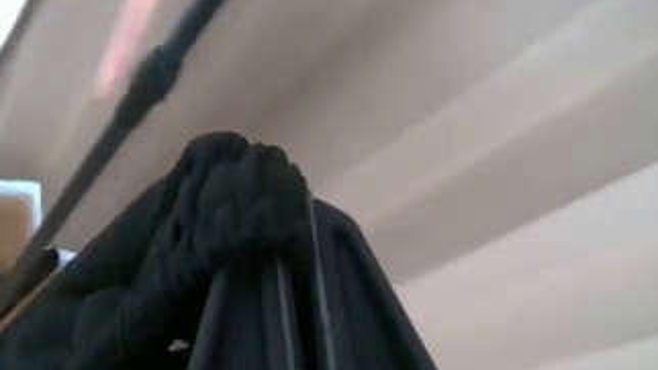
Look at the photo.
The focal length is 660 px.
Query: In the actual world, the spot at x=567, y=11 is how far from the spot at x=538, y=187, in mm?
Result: Around 182 millimetres.
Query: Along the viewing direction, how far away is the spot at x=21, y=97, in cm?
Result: Close to 102.4 centimetres.
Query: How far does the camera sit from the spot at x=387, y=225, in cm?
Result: Around 84.7 centimetres.
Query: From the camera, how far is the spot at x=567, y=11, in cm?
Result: That's 61.2 centimetres.
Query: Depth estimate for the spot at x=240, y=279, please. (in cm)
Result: It's roughly 10.5 centimetres from the lens.
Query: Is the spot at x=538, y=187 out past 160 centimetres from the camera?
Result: no
